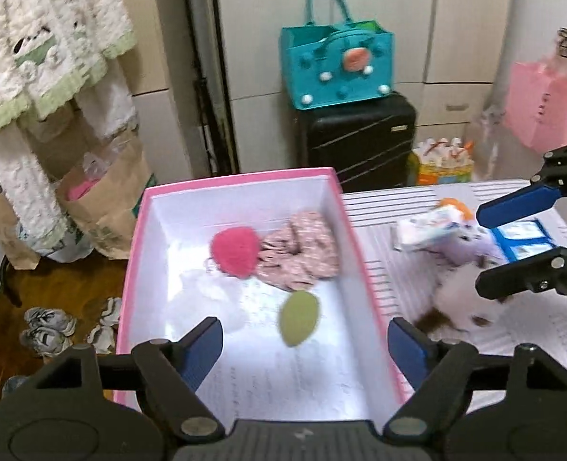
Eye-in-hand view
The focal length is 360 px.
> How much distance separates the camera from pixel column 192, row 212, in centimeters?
It's about 39.7 centimeters away.
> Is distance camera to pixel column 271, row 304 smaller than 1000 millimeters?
Yep.
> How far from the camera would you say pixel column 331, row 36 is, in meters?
About 0.788 meters.
